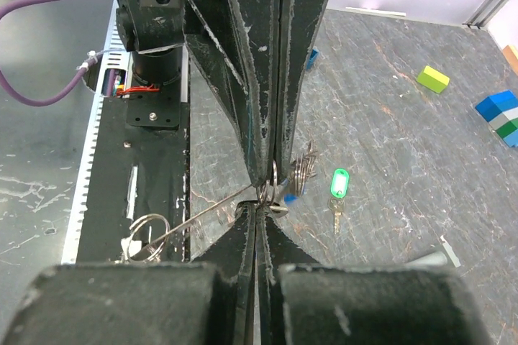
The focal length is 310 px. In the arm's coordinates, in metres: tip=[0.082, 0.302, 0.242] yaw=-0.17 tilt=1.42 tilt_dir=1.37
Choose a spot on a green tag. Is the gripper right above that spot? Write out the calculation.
Green tag: pixel (340, 175)
Going straight down, the gripper lands at: (256, 208)
Offset right in the picture ≈ 0.166 m
Offset up in the picture ≈ 0.161 m
Picture right, in the arm's axes = (cos(yaw), sin(yaw)) = (cos(-0.17), sin(-0.17)) = (0.986, -0.169)
Picture up, in the arm's axes = (-sin(yaw), cos(yaw)) = (0.169, 0.986)
Move = offset right × picture right + offset up × picture up = 0.166 × (0.986, -0.169) + 0.161 × (0.169, 0.986) = (0.191, 0.131) m
Goal = tip + move = (0.082, 0.302) + (0.191, 0.131) = (0.273, 0.433) m
Length of the move = √(0.191² + 0.131²) = 0.232 m
Lined up (within 0.02 m)? 0.232 ≥ 0.02, so no
